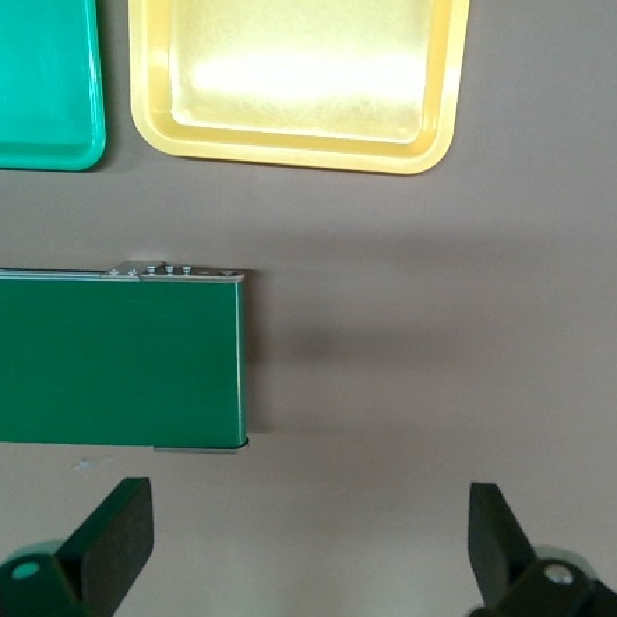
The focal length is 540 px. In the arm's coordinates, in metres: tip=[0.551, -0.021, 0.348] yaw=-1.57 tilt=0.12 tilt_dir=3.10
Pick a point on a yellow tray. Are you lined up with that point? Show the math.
Yellow tray: at (324, 64)
Spot straight below the gripper: (337, 275)
Error right in the image ≈ -0.008 m
Error up in the image ≈ 0.182 m
Image right, in the arm's axes = (cos(yaw), sin(yaw)) = (cos(-1.57), sin(-1.57)) = (0.001, -1.000)
Image up, in the arm's axes = (-sin(yaw), cos(yaw)) = (1.000, 0.001)
Move = error right * image right + error up * image up = -0.008 * (0.001, -1.000) + 0.182 * (1.000, 0.001) = (0.182, 0.008) m
New position = tip + move = (0.551, -0.021) + (0.182, 0.008) = (0.733, -0.013) m
Length of the move = sqrt(0.182^2 + 0.008^2) = 0.182 m
Lined up (within 0.02 m)? 0.182 >= 0.02, so no
